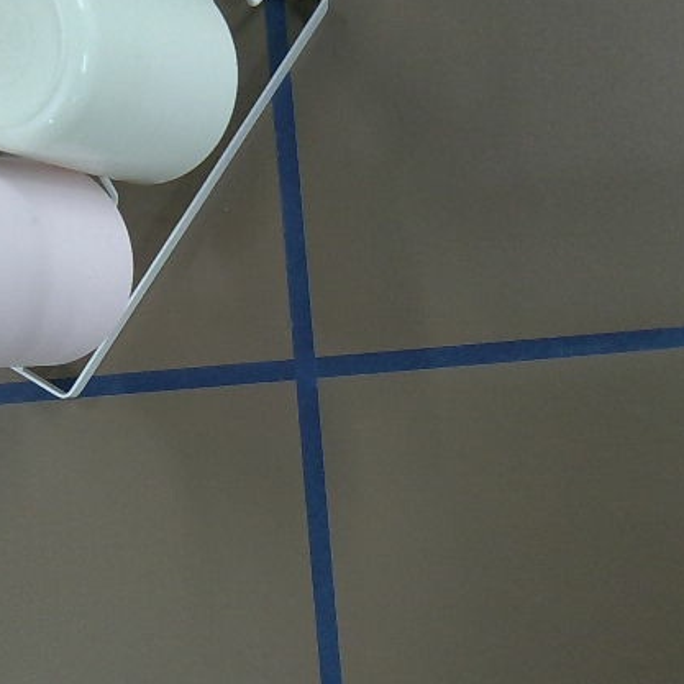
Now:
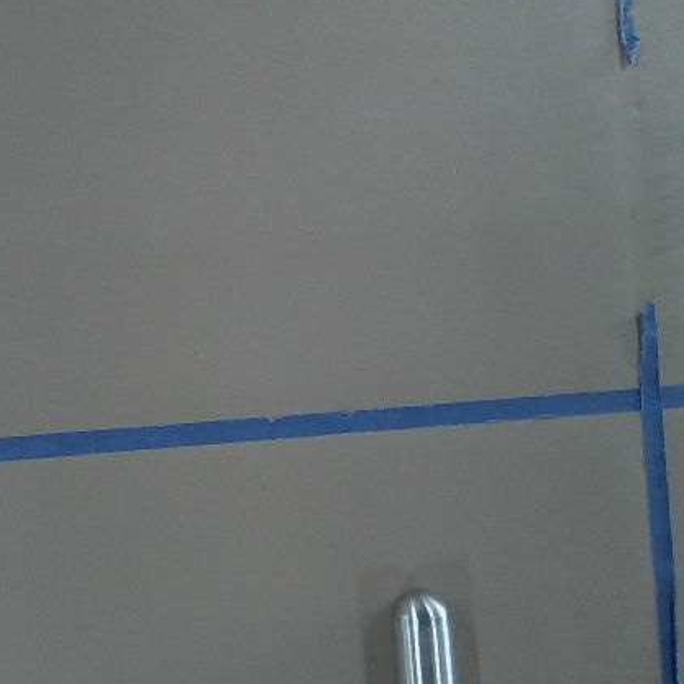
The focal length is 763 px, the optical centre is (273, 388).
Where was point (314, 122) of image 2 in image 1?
out of view
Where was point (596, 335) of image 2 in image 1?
out of view
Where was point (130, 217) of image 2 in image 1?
[671, 142]
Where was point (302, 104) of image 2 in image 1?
out of view
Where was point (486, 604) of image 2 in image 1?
out of view
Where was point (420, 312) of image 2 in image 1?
out of view
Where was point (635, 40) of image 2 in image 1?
out of view
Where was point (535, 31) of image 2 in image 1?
out of view
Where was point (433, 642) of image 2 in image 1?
out of view
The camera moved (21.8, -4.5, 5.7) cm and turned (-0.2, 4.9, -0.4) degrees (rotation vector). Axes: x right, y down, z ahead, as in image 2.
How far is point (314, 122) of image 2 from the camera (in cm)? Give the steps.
In image 1: out of view, so can't triangulate
Estimated depth ≈ 32.5 cm
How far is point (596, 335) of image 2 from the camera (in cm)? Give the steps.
In image 1: out of view, so can't triangulate
Estimated depth ≈ 33.3 cm
